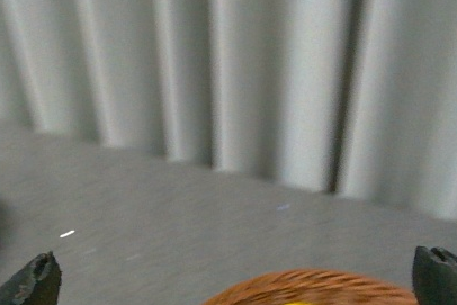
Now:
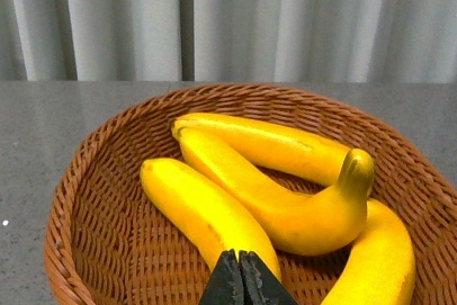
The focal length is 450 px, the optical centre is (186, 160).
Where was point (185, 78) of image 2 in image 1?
[332, 188]
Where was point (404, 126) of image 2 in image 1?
out of view
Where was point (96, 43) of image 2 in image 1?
[242, 137]
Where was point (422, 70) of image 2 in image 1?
out of view
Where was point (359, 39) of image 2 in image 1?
out of view
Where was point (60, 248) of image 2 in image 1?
out of view
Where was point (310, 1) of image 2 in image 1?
out of view
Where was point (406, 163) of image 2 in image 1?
out of view
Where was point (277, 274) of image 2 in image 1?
out of view
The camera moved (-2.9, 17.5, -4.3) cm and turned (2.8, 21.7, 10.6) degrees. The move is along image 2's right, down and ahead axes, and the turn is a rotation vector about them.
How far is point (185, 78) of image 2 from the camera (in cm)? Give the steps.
Match in image 1: (332, 188)
Lens distortion: small
Without the rotation = (332, 188) rotated by (-2.8, -21.7, -10.6) degrees = (162, 198)
Disparity in y = 198 - 78 = 120 px
Pixels from centre = 198 - 160 = 38 px
Depth = (focal length * move down - pixels from centre * move ahead) / disparity = (450 * 17.5 - 38 * (-4.3)) / 120 = (7875 - (-163.4)) / 120 = 8038.4 / 120 = 67.0 cm
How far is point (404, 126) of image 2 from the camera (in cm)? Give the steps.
Match in image 1: out of view, so can't triangulate
Depth by eye ≈ 52.0 cm
